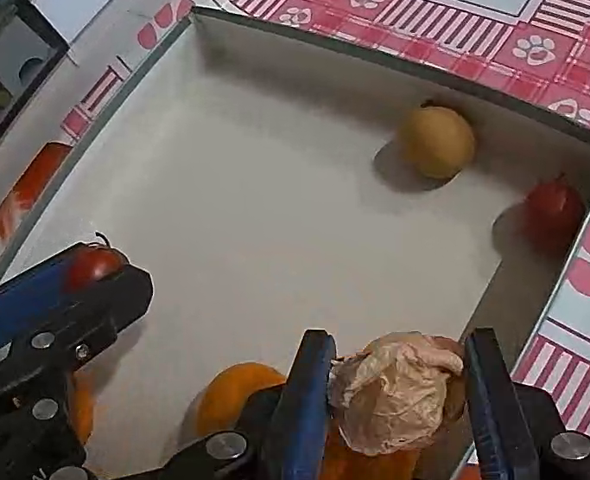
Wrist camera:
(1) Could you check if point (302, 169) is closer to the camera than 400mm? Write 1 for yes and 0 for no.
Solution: 1
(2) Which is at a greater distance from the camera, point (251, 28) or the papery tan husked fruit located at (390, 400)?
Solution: Point (251, 28)
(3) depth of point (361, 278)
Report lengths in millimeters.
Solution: Around 190mm
